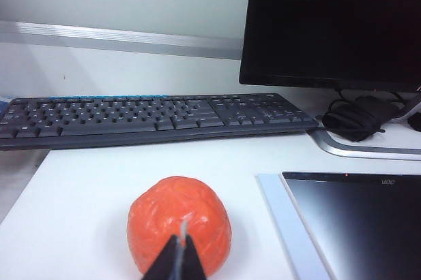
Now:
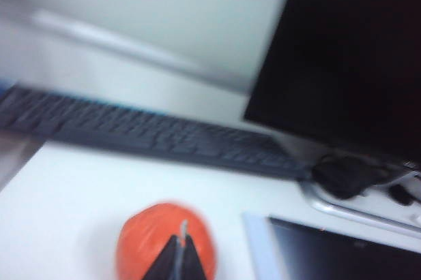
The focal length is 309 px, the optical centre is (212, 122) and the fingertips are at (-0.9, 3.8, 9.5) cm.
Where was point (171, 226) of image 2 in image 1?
[176, 199]
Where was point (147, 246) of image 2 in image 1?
[154, 222]
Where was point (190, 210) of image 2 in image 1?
[193, 180]
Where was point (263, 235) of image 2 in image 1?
[281, 191]
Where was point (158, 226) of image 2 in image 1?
[162, 201]
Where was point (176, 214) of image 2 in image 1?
[179, 187]
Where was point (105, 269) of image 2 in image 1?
[123, 255]
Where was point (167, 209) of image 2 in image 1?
[169, 183]
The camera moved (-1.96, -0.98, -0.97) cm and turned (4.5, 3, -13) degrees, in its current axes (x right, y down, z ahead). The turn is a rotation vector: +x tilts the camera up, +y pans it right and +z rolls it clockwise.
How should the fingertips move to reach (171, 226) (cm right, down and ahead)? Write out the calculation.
Same point in image 1: (176, 199)
Lens distortion: small
Corrected for the turn = (176, 199) rotated by (-4.5, -3, 13) degrees = (139, 214)
Shift in x = 139 − 171 = -32 px
Pixels from centre = 139 − 212 = -73 px
Depth = (focal length × move right − pixels from centre × move ahead) / shift = (309 × (-1.96) − (-73) × (-0.97)) / (-32) = (-605.64 − 70.81) / (-32) = -676.45 / (-32) = 21.1 cm
Right of the camera = (x − centre x) × depth / focal length = (171 − 212) × 21.1 / 309 = -2.8 cm
Down from the camera = (y − centre y) × depth / focal length = (226 − 122) × 21.1 / 309 = 7.1 cm
Offset = (right, down, depth) − fingertips = (-2.8, 7.1, 21.1) − (-0.9, 3.8, 9.5) = (-1.9, 3.3, 11.6) cm
Between the fingers? no
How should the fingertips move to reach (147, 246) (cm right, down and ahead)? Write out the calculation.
Same point in image 1: (154, 222)
Lens distortion: small
Corrected for the turn = (154, 222) rotated by (-4.5, -3, 13) degrees = (111, 233)
Shift in x = 111 − 147 = -36 px
Pixels from centre = 111 − 212 = -101 px
Depth = (focal length × move right − pixels from centre × move ahead) / shift = (309 × (-1.96) − (-101) × (-0.97)) / (-36) = (-605.64 − 97.97) / (-36) = -703.61 / (-36) = 19.5 cm
Right of the camera = (x − centre x) × depth / focal length = (147 − 212) × 19.5 / 309 = -4.1 cm
Down from the camera = (y − centre y) × depth / focal length = (246 − 122) × 19.5 / 309 = 7.8 cm
Offset = (right, down, depth) − fingertips = (-4.1, 7.8, 19.5) − (-0.9, 3.8, 9.5) = (-3.2, 4.0, 10.0) cm
Between the fingers? no
